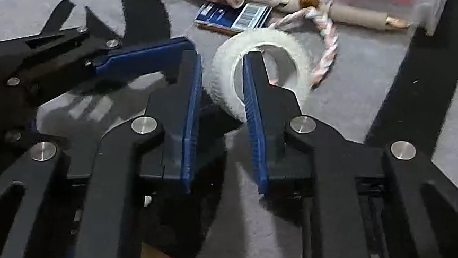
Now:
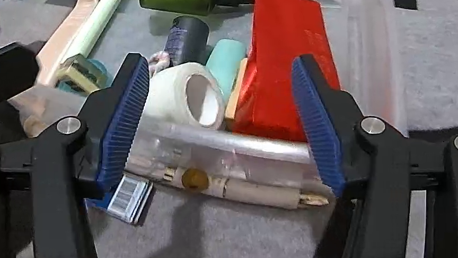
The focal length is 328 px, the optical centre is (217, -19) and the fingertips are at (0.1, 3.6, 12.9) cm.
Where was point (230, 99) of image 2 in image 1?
out of view
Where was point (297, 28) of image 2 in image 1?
out of view
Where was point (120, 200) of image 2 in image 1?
[243, 20]
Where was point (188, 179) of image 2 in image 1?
out of view
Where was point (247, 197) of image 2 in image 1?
[347, 17]
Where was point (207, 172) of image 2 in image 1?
out of view
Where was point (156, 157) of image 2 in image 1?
out of view
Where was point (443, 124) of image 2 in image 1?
out of view
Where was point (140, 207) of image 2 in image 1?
[260, 24]
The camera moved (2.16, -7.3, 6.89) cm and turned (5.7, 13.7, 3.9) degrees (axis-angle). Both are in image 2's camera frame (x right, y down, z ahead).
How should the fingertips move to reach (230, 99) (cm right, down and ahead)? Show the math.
Same point in image 1: out of view, so can't triangulate
Estimated depth ~ 17.4 cm
Right of the camera ~ 0.7 cm
Down from the camera ~ 6.5 cm
Offset = (right, down, depth) - fingertips = (0.7, 6.5, 17.4) - (0.1, 3.6, 12.9) = (0.6, 2.9, 4.5) cm
Between the fingers? no
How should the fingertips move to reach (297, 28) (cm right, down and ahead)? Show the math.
Same point in image 1: out of view, so can't triangulate
Estimated depth ~ 20.9 cm
Right of the camera ~ 5.3 cm
Down from the camera ~ 3.1 cm
Offset = (right, down, depth) - fingertips = (5.3, 3.1, 20.9) - (0.1, 3.6, 12.9) = (5.2, -0.5, 8.0) cm
Between the fingers? no
